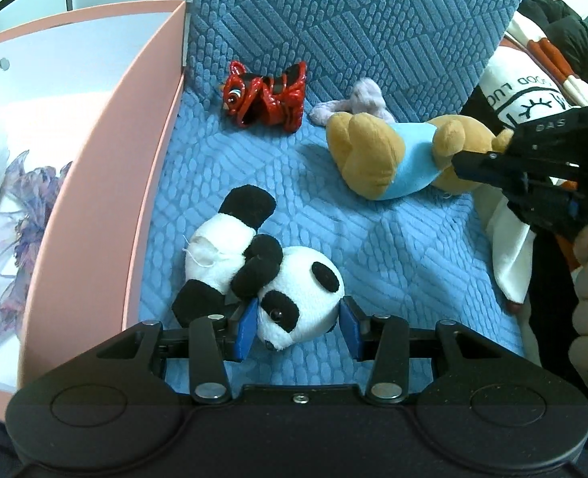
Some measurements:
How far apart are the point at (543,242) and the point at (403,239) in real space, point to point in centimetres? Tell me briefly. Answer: As the crow flies, the point at (543,242) to the point at (403,239) is 17.0 cm.
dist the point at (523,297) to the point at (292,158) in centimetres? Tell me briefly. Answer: The distance of the point at (523,297) from the point at (292,158) is about 29.5 cm.
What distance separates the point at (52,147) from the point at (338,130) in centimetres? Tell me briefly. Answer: The estimated distance from the point at (338,130) to the point at (52,147) is 30.3 cm.
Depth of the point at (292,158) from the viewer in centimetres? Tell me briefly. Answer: The point at (292,158) is at a depth of 29.8 cm.
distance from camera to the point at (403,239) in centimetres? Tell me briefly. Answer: The point at (403,239) lies at roughly 28.0 cm from the camera.
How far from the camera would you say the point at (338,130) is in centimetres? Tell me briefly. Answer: Measured from the camera, the point at (338,130) is 27.2 cm away.
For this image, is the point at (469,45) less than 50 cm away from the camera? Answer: Yes
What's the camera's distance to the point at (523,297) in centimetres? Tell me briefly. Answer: The camera is separated from the point at (523,297) by 25.5 cm.
